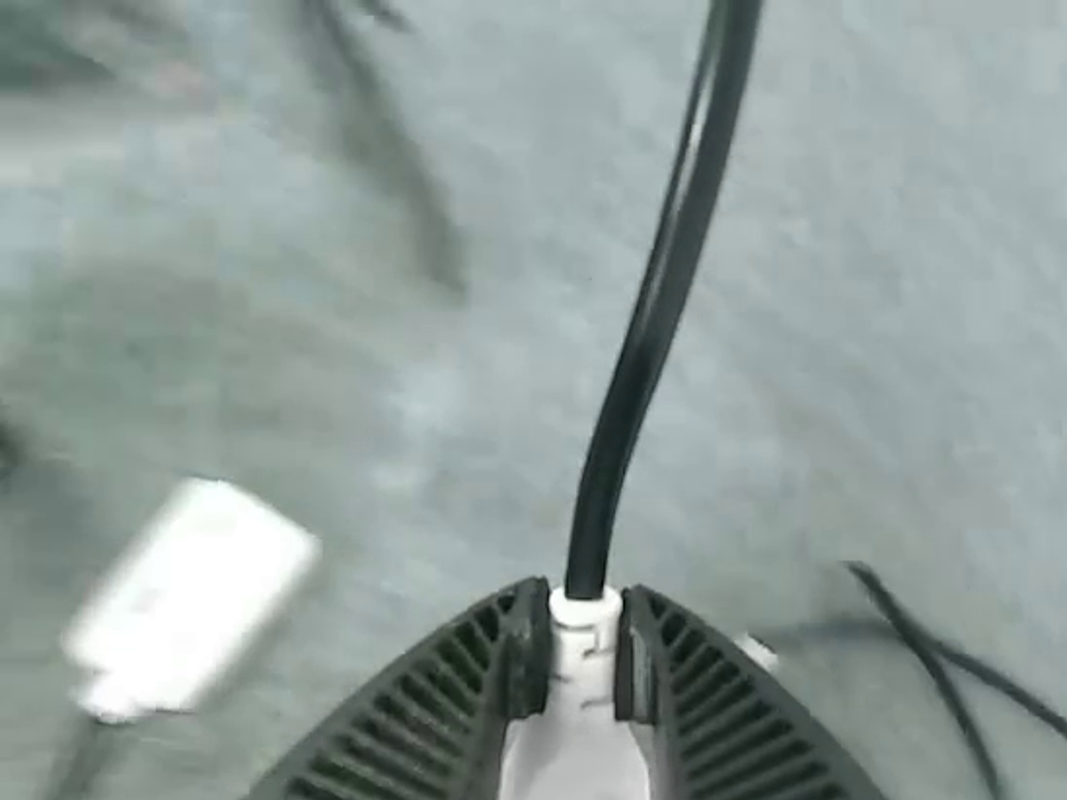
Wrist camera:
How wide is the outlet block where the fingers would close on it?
3.9cm
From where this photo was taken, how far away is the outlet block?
22.3cm
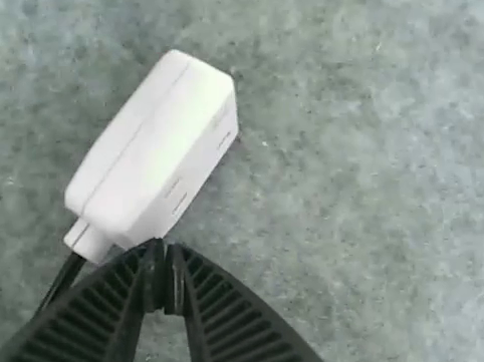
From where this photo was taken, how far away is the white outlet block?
12.1cm
